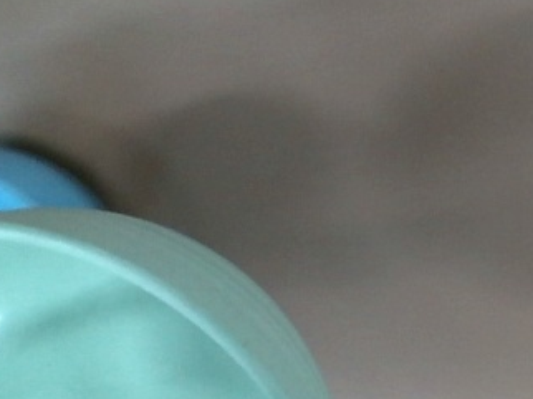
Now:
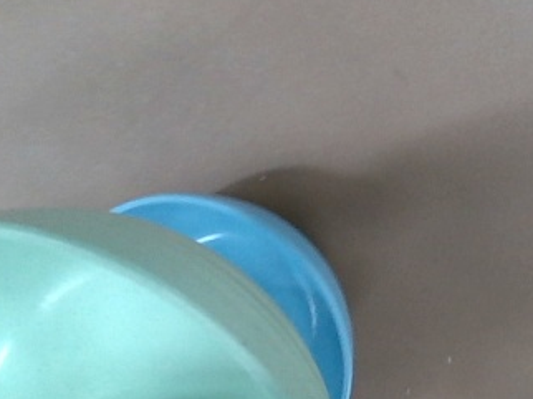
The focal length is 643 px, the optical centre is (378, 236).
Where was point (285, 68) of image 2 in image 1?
[22, 18]
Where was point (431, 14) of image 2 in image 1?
out of view
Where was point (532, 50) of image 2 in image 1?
[232, 5]
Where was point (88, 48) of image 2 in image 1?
out of view
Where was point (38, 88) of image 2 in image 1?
out of view
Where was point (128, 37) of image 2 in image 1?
out of view
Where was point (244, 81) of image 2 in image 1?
out of view
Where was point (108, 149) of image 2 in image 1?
out of view
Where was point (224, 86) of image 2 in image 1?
out of view
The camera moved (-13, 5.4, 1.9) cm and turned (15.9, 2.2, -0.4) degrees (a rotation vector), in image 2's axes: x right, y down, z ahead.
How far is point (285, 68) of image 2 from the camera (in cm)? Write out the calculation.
Same point in image 1: (22, 18)
Lens distortion: small
With the camera's turn undone = (22, 18) rotated by (-15.9, -2.2, 0.4) degrees = (10, 199)
Parallax in x = 10 - 285 = -275 px
Pixels from centre = 10 - 378 = -368 px
Depth = (focal length × move right - pixels from centre × move ahead) / parallax = (643 × (-13) - (-368) × 1.9) / (-275) = (-8359 - (-699.2)) / (-275) = -7659.8 / (-275) = 27.9 cm
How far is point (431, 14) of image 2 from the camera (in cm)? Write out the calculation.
Same point in image 1: out of view, so can't triangulate
Depth by eye ≈ 25.6 cm
